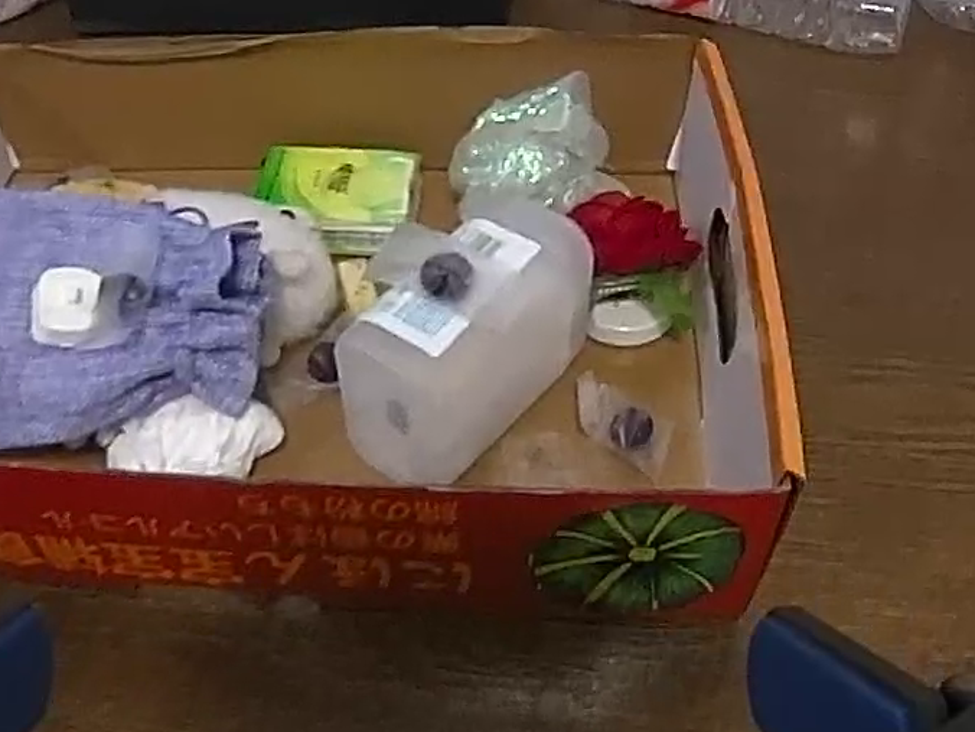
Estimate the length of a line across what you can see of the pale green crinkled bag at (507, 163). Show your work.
Actual size ≈ 6.5 cm
Opposite edges: (450, 184), (605, 129)
Apparent size = √((605 − 450)² + (184 − 129)²) = 164 px
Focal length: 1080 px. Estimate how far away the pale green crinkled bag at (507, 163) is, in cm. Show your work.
Depth = focal length × actual size ÷ apparent size = 1080 × 6.5 ÷ 164 = 42.8 cm
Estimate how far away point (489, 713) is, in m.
0.30
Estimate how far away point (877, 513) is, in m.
0.34
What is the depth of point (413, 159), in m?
0.45
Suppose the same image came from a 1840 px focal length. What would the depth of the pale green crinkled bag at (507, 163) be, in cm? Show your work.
Depth = focal length × actual size ÷ apparent size = 1840 × 6.5 ÷ 164 = 72.9 cm
